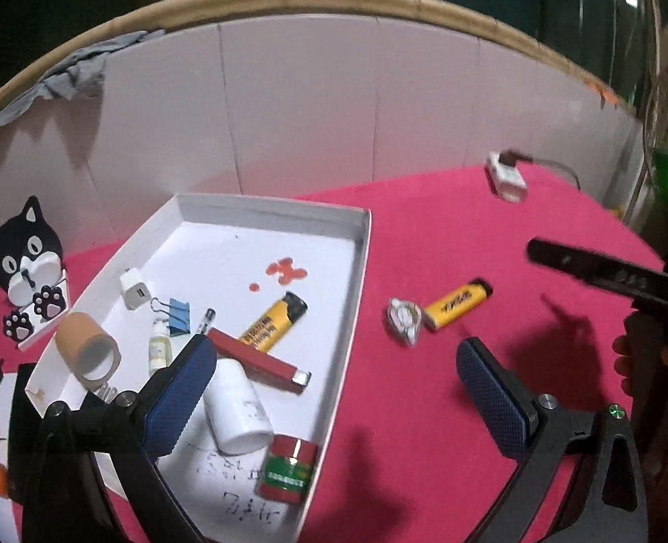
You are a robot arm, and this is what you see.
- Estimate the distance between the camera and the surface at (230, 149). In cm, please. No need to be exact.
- 32 cm
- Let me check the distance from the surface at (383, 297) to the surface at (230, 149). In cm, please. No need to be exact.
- 25 cm
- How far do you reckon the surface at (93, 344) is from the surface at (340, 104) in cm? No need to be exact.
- 38 cm
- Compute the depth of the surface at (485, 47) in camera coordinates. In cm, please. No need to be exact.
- 32 cm
